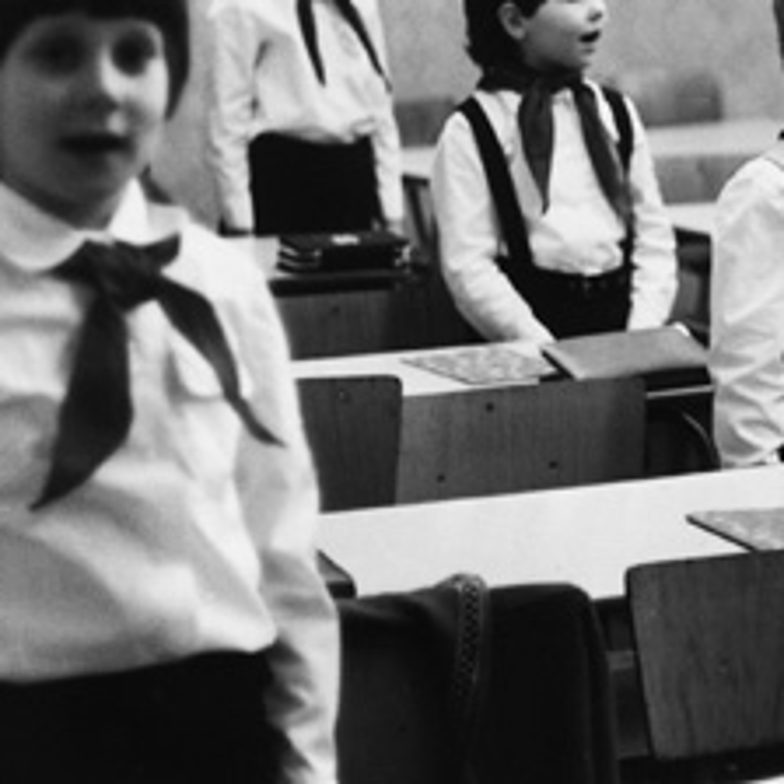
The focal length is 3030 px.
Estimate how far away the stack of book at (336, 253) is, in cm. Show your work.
Edges: (276, 252), (410, 248)
Real span ≈ 24.6 cm
Apparent span = √((410 − 276)² + (252 − 248)²) = 134 px
Distance from the camera = focal length × real span / apparent span = 3030 × 24.6 / 134 = 556.3 cm
